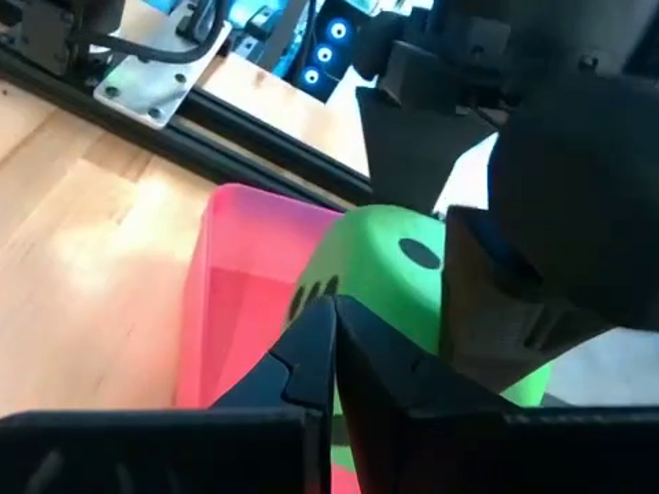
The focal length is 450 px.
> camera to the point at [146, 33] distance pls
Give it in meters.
The range from the camera to the point at [146, 33] is 0.35 m.
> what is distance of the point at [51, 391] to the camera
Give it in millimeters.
From the lens, the point at [51, 391] is about 198 mm away.
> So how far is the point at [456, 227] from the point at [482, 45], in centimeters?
The real-world distance between the point at [456, 227] and the point at [482, 45] is approximately 5 cm.
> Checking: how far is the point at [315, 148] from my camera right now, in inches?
From the lens, the point at [315, 148] is about 15 in away.
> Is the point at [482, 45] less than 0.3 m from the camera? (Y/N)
Y
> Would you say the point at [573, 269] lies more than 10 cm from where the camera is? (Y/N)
N
